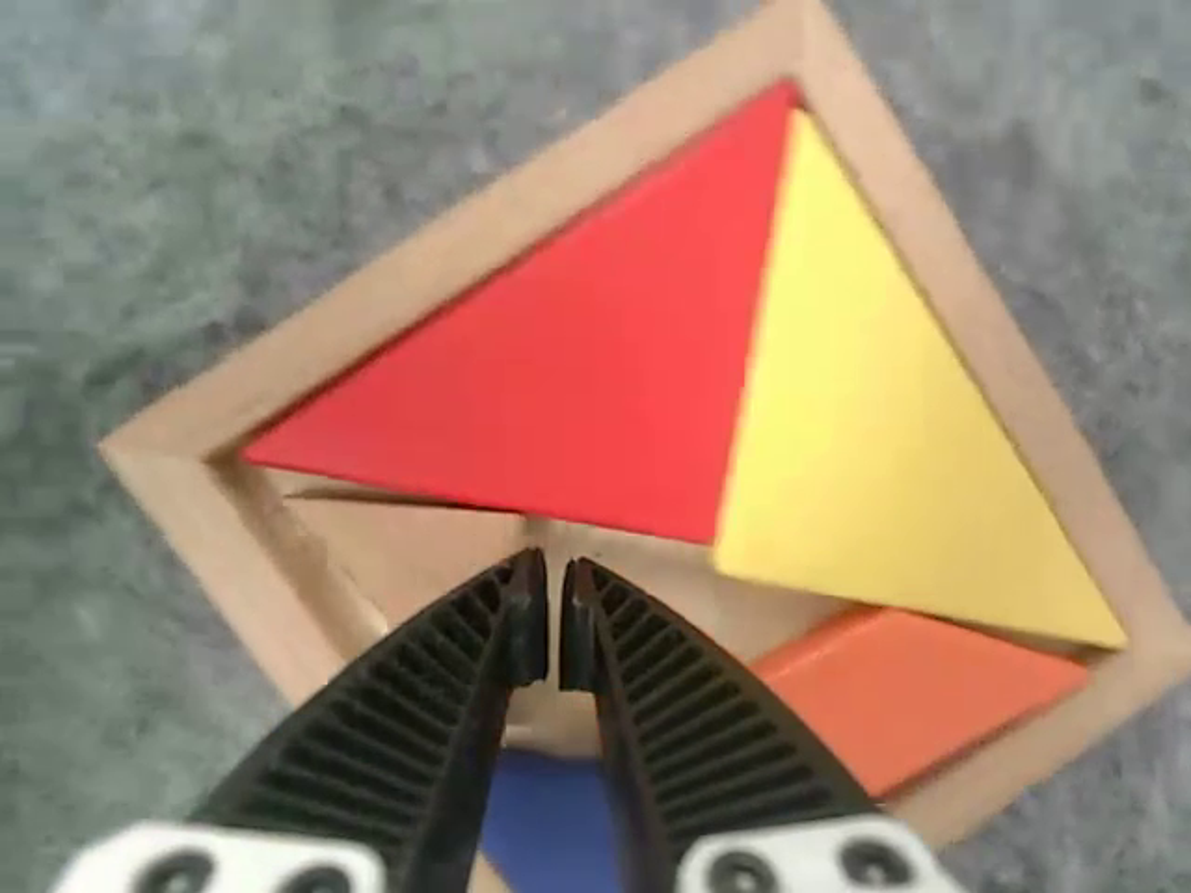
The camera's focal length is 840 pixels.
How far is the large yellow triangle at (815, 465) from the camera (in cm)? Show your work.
Actual size ≈ 4.8 cm
Edge pixels: (718, 525), (966, 374)
Size in the image = sqrt((966 - 718)^2 + (525 - 374)^2) = 290 px
Depth = focal length * actual size / size in the image = 840 * 4.8 / 290 = 13.9 cm
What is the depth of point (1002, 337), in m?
0.142
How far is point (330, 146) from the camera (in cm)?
13.3
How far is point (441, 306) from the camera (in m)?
0.134
